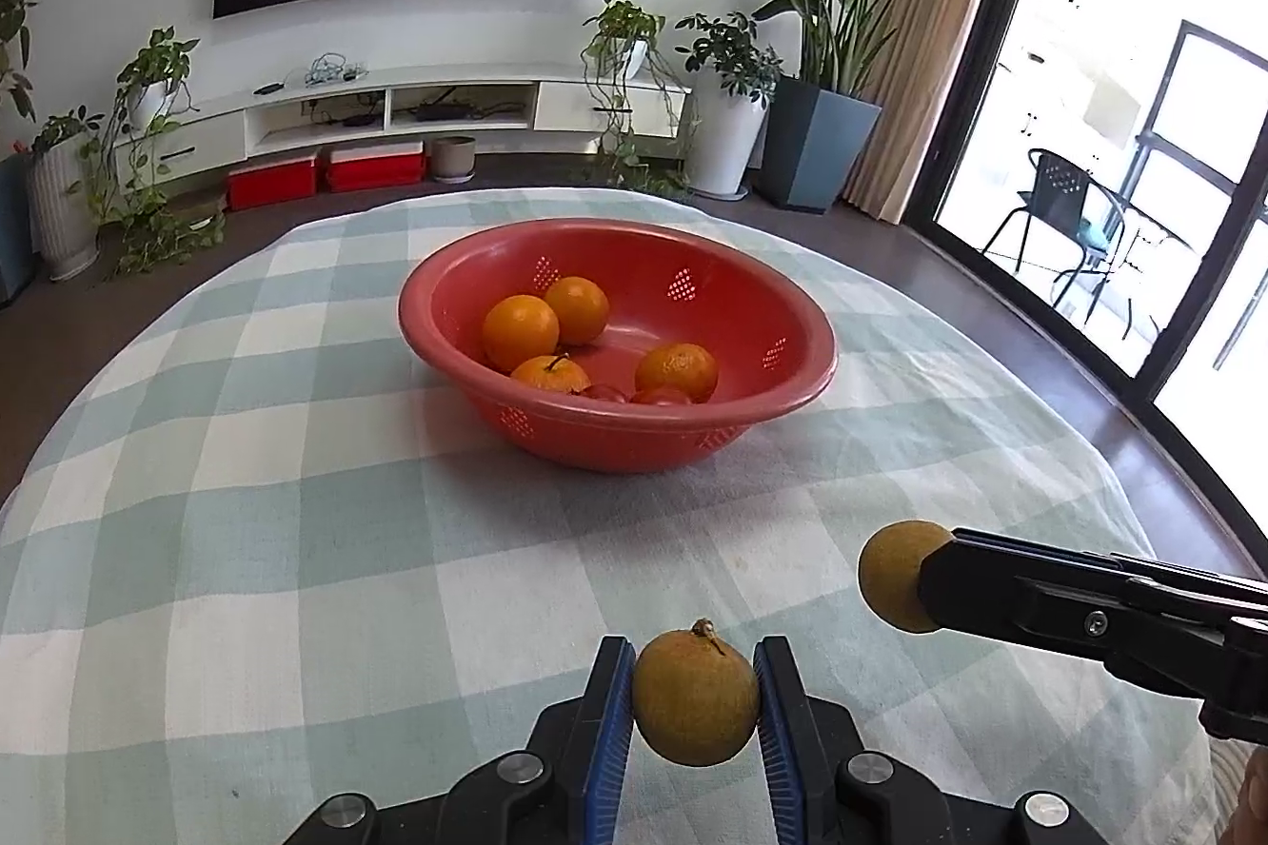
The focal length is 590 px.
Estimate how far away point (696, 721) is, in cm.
10.3
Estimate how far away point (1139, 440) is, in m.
1.666
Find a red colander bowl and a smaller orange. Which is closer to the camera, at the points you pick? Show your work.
Red colander bowl: pixel (671, 285), depth ≈ 32.6 cm
Smaller orange: pixel (687, 367), depth ≈ 26.4 cm
Depths: 26.4 < 32.6
Closer: smaller orange
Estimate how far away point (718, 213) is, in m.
1.923
